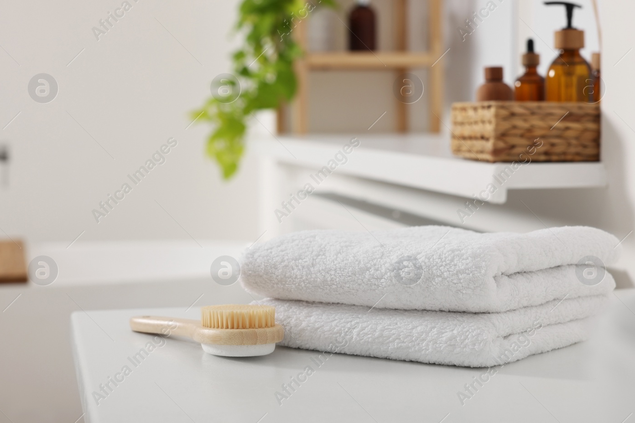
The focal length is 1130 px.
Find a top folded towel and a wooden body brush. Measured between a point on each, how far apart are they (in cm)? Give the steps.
Top folded towel: pixel (431, 266), depth ≈ 112.2 cm
Wooden body brush: pixel (221, 330), depth ≈ 114.5 cm
Gap in the image plane ≈ 22.1 cm
Depth gap = 114.5 - 112.2 = 2.3 cm
Total distance = sqrt(gap in the image plane^2 + depth gap^2) = sqrt(22.1^2 + 2.3^2) = 22.2 cm
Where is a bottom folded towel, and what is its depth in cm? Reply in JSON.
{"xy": [436, 330], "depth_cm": 112.9}
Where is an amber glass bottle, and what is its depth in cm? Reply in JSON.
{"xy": [569, 65], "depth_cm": 152.6}
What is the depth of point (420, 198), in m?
1.852
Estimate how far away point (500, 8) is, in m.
2.147
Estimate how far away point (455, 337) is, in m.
1.120
